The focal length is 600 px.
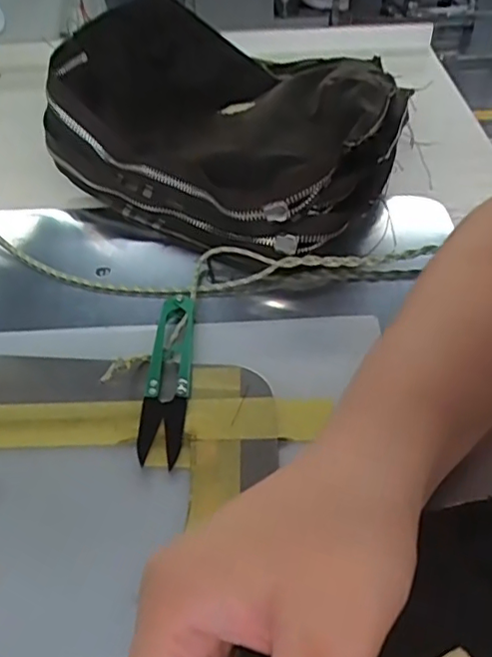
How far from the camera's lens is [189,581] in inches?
6.23

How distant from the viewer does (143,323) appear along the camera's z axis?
341 mm

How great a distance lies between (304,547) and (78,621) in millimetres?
121

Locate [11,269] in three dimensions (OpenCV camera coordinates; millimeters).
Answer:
(-146, -37, 375)

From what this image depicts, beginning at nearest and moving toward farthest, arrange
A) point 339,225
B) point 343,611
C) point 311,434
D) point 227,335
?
point 343,611
point 311,434
point 227,335
point 339,225

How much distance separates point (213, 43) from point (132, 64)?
0.233 feet

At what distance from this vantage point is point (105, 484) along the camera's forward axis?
265 millimetres

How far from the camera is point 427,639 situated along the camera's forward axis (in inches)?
8.33

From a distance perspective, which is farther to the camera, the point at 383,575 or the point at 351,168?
the point at 351,168

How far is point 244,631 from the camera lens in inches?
6.09

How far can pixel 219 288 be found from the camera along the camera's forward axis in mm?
360

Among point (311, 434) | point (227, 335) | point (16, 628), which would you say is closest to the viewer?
point (16, 628)

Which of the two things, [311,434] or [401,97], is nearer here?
[311,434]

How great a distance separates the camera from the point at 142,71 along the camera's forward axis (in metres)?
0.464

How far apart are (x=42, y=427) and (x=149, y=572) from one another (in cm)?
14.4

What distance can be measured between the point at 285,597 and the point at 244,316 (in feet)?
0.680

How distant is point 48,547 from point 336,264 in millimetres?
223

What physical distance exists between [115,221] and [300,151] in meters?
0.141

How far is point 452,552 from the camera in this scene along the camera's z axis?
22.5 cm

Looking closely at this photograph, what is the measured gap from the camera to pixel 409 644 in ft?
0.690

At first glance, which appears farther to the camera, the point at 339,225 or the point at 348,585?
the point at 339,225

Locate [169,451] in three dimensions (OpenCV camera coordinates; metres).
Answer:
(-0.035, 0.057, 0.276)

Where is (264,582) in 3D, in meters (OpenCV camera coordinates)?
(0.005, 0.065, 0.153)
